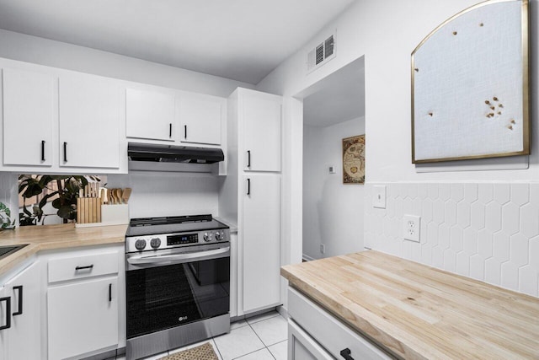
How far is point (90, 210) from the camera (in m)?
2.047
